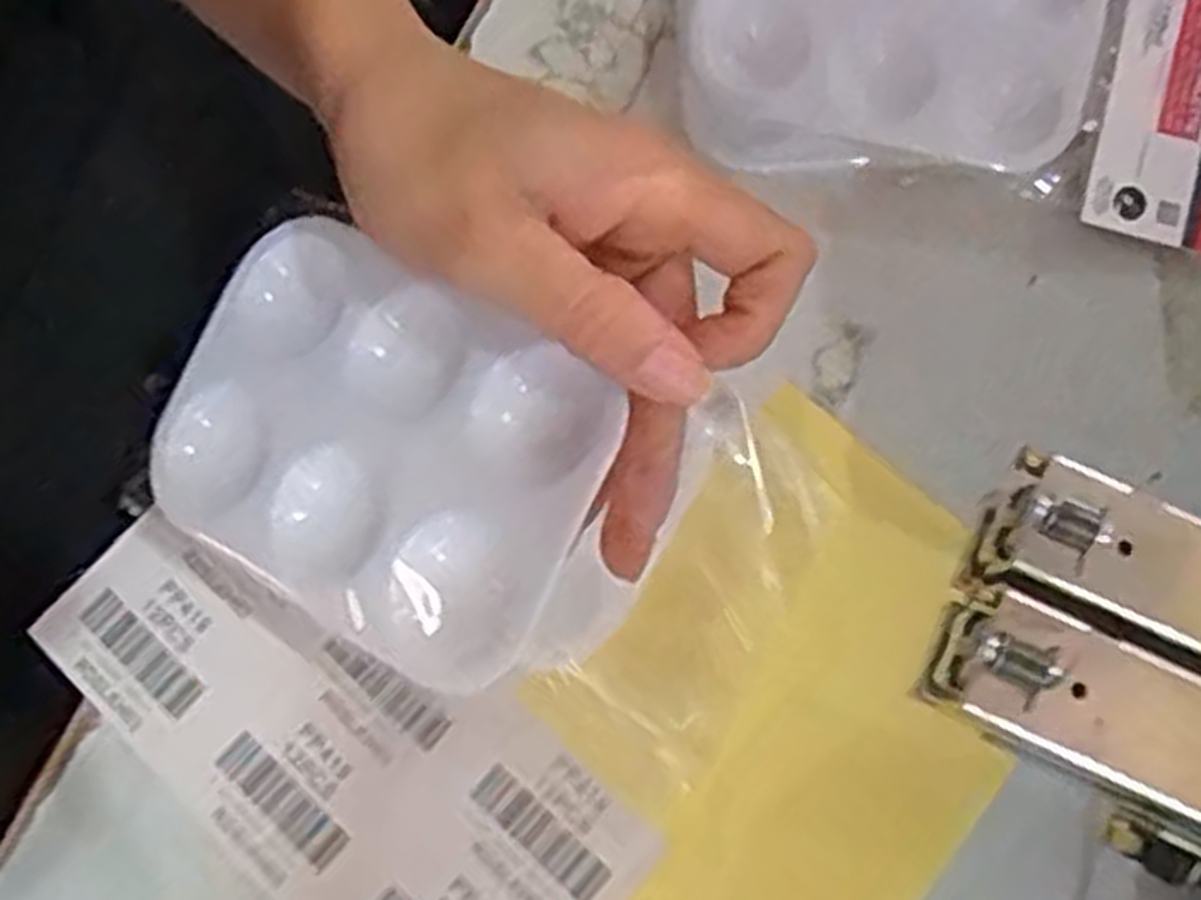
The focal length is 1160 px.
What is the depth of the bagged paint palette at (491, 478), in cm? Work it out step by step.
Opposite edges: (201, 333), (785, 587)
Physical size ≈ 14.8 cm
Size in the image = √((785 − 201)² + (587 − 333)²) = 637 px
Depth = focal length × physical size / size in the image = 1160 × 14.8 / 637 = 27.0 cm
